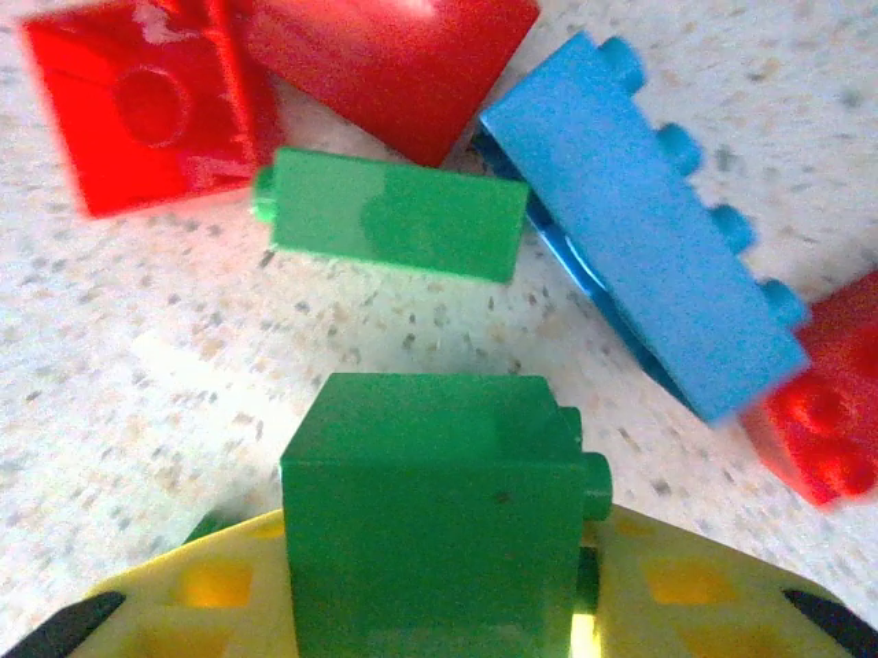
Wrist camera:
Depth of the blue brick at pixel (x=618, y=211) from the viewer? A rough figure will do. The camera sees the blue brick at pixel (x=618, y=211) at a depth of 8 centimetres.
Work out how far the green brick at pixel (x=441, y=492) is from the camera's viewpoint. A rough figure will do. The depth of the green brick at pixel (x=441, y=492) is 7 centimetres.
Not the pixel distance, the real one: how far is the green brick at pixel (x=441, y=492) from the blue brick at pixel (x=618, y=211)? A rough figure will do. The straight-line distance between the green brick at pixel (x=441, y=492) and the blue brick at pixel (x=618, y=211) is 5 centimetres.
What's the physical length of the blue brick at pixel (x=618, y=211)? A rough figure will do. Along its longest axis, the blue brick at pixel (x=618, y=211) measures 6 centimetres.
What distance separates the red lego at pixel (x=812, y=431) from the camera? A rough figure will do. Seen from the camera, the red lego at pixel (x=812, y=431) lies at a depth of 10 centimetres.
